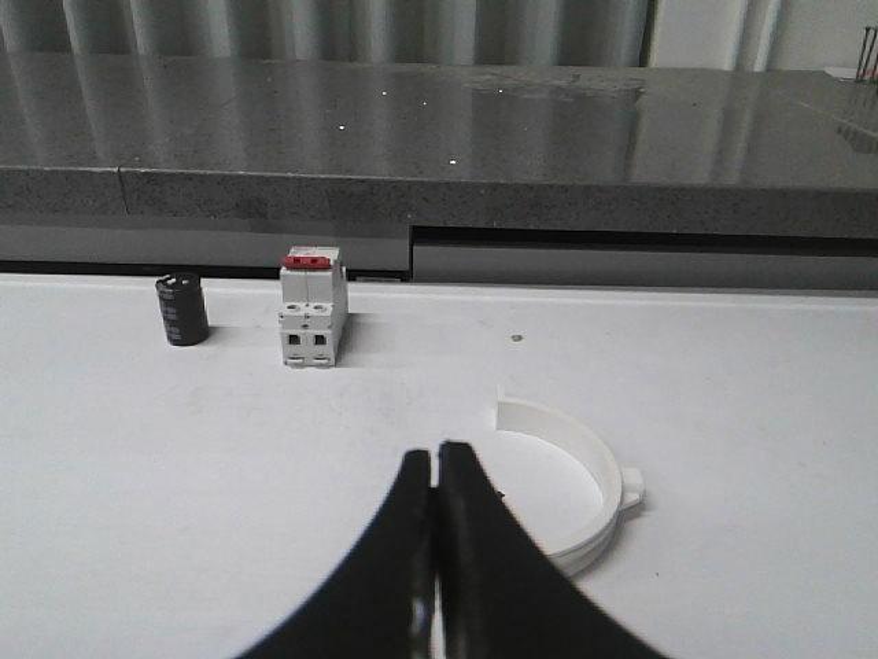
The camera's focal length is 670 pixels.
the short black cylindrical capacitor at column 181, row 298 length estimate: 51 millimetres
